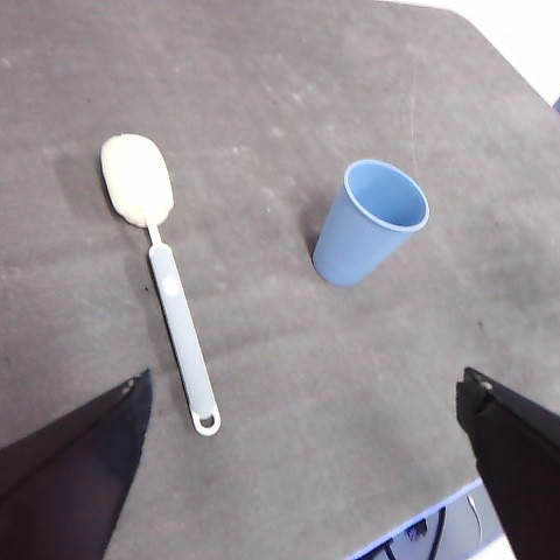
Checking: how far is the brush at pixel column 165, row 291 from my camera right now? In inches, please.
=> 16.9 in.
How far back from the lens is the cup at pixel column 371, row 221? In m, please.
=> 0.428 m.
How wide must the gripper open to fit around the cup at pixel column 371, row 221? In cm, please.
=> 7.2 cm.
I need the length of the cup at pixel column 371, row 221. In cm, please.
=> 12.3 cm.
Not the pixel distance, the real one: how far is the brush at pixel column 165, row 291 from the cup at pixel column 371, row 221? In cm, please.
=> 17.7 cm.
